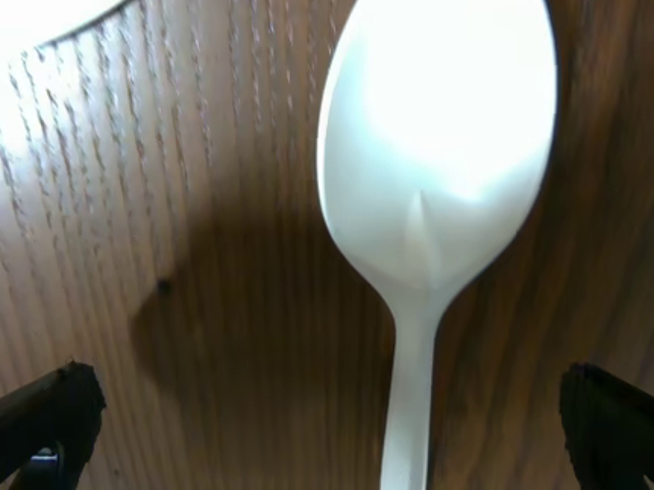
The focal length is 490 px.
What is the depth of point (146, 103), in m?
0.09
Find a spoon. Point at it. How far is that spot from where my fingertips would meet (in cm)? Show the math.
Where the fingertips would meet: pixel (319, 392), depth ≈ 9.5 cm
Spoon: pixel (440, 85), depth ≈ 8.2 cm
Forward = object depth - fingertip depth = 8.2 - 9.5 = -1.3 cm
Right of the fingertips ≈ 2.0 cm
Down from the fingertips ≈ -5.6 cm
Straight-line distance = sqrt(forward^2 + right^2 + down^2) = sqrt((-1.3)^2 + 2.0^2 + (-5.6)^2) = 6.1 cm
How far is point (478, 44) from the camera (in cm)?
7.8
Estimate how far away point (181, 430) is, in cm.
12.2
